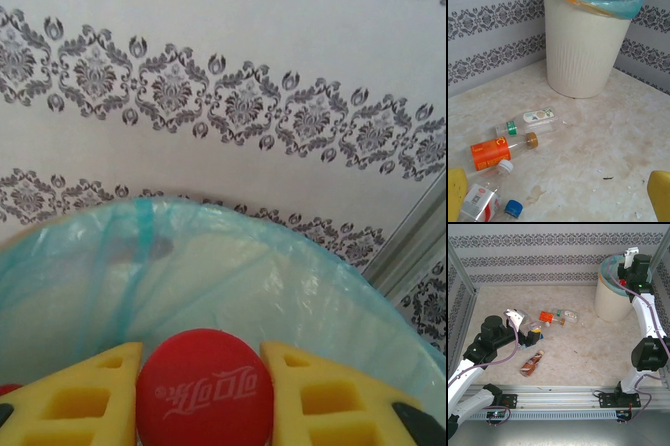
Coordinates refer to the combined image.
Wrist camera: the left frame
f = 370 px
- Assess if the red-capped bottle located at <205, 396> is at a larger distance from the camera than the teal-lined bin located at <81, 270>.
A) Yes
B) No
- B
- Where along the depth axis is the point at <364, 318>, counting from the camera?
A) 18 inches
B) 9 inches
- B
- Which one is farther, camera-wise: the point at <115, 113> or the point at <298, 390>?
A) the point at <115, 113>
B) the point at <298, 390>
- A
